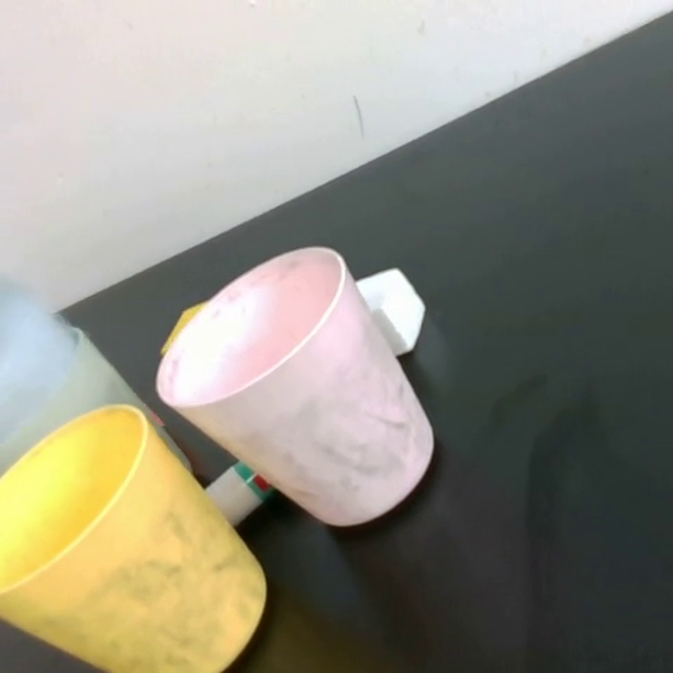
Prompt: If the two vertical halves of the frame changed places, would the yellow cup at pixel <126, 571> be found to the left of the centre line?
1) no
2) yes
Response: 1)

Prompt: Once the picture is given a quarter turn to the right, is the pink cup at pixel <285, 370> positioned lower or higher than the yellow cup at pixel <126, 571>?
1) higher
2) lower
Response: 2)

